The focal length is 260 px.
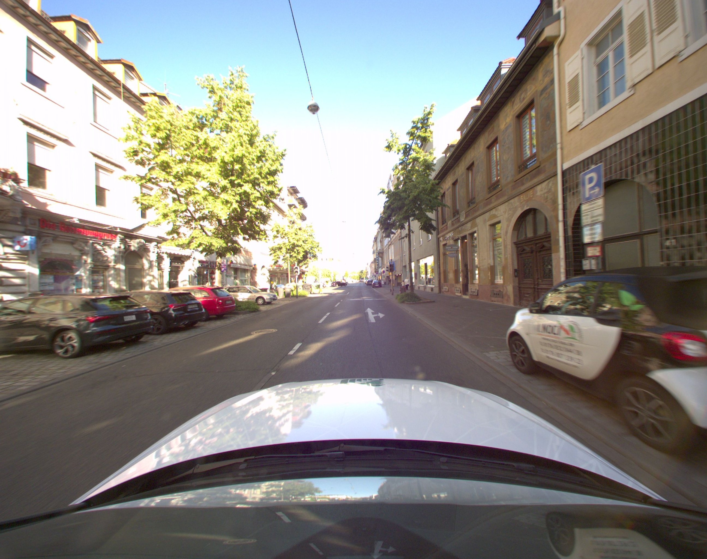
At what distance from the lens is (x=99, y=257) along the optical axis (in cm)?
1309

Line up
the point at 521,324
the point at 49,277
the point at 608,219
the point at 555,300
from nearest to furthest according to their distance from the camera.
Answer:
the point at 555,300 < the point at 521,324 < the point at 608,219 < the point at 49,277

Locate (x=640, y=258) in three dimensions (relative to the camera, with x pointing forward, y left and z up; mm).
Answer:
(6437, -6860, 456)

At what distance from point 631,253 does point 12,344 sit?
1496 centimetres

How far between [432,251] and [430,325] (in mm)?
15451

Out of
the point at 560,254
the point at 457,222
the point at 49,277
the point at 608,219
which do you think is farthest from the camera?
the point at 457,222

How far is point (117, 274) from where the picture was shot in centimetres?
1372

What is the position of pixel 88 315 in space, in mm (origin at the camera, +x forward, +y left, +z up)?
(6015, 6142, -834)

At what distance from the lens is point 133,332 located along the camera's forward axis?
6.72 m

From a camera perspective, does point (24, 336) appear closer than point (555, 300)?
No

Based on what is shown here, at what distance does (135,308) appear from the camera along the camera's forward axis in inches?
272

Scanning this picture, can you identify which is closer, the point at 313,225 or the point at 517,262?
the point at 517,262

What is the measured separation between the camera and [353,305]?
15.7 m

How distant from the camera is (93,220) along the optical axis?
1258 centimetres

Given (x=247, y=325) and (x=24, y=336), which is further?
(x=247, y=325)

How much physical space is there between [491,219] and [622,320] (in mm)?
11476

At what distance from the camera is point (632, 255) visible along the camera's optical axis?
6.62 metres

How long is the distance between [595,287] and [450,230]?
642 inches

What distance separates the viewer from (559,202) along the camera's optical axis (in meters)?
8.31

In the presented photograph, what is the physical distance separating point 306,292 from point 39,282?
64.5 ft

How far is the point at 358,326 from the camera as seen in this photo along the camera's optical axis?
8.57 meters

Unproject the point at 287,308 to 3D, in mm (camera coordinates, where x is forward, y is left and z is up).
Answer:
(15883, 4282, -1805)

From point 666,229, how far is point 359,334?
713 cm
